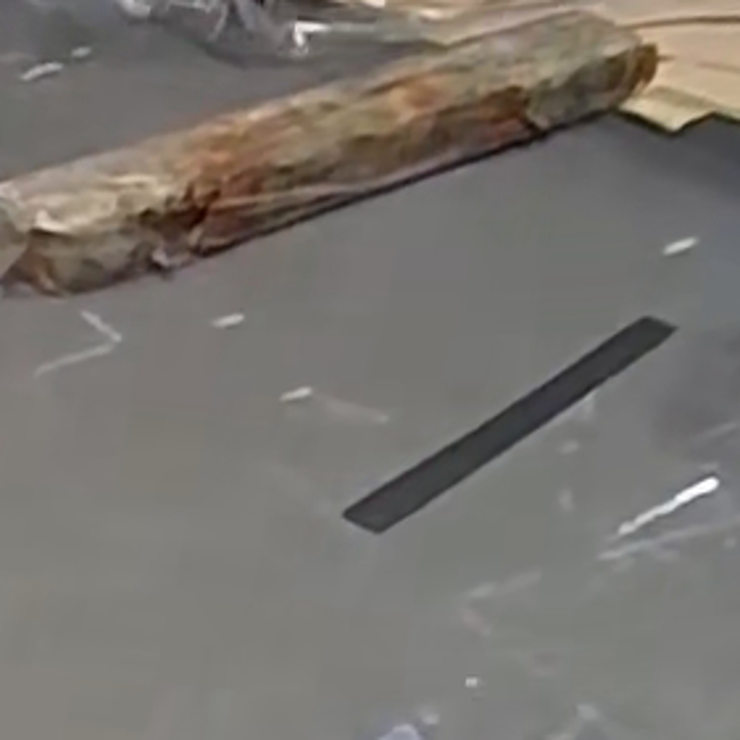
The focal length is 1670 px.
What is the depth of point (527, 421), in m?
0.470
